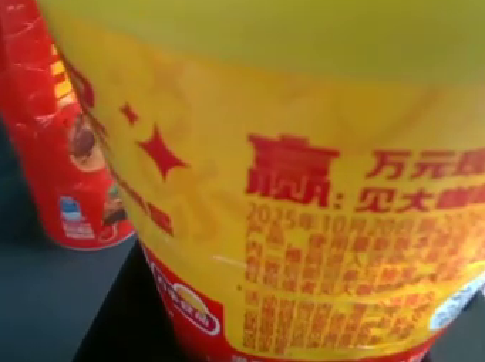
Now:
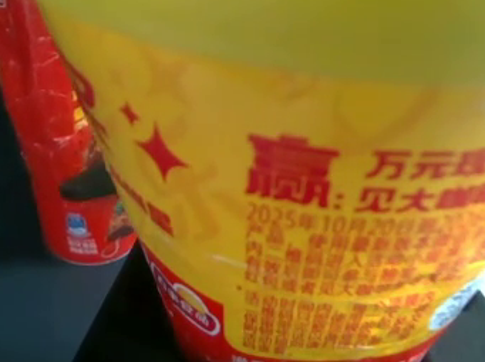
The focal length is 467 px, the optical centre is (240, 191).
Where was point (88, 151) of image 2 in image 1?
[75, 130]
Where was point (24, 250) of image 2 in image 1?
[21, 236]
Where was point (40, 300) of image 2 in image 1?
[36, 287]
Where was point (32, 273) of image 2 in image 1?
[28, 259]
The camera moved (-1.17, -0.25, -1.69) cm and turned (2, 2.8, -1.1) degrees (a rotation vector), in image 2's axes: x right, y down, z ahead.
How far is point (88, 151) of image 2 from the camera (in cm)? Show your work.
Match in image 1: (75, 130)
Lens distortion: small
Without the rotation = (75, 130) rotated by (-2, -2.8, 1.1) degrees = (51, 142)
Parallax in x = 51 - 88 = -37 px
Pixels from centre = 51 - 240 = -189 px
Depth = (focal length × move right - pixels from centre × move ahead) / parallax = (467 × (-1.17) - (-189) × (-1.69)) / (-37) = (-546.39 - 319.41) / (-37) = -865.8 / (-37) = 23.4 cm
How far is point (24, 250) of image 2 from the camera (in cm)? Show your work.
Match in image 1: (21, 236)
Lens distortion: small
Without the rotation = (21, 236) rotated by (-2, -2.8, 1.1) degrees = (-9, 249)
Parallax in x = -9 - 24 = -33 px
Pixels from centre = -9 - 240 = -249 px
Depth = (focal length × move right - pixels from centre × move ahead) / parallax = (467 × (-1.17) - (-249) × (-1.69)) / (-33) = (-546.39 - 420.81) / (-33) = -967.2 / (-33) = 29.3 cm
